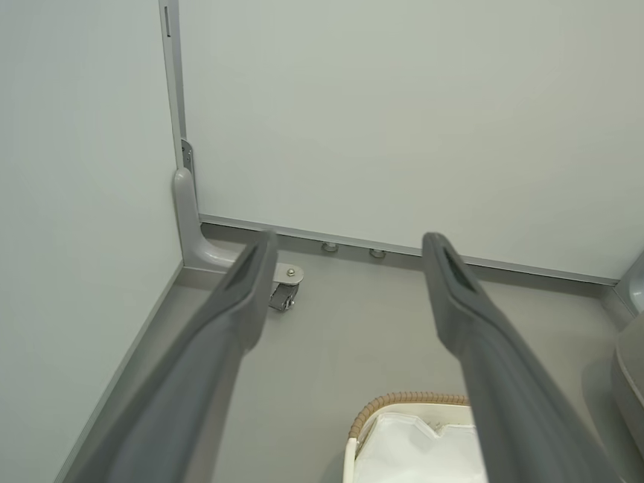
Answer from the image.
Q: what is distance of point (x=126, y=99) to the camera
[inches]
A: 15.1
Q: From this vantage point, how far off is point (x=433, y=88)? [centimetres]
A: 55.1
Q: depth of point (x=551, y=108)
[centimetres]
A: 55.6
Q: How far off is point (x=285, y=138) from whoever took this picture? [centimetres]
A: 62.6
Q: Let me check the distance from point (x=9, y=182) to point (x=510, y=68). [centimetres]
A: 62.2
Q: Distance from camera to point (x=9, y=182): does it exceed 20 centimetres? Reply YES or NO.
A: YES
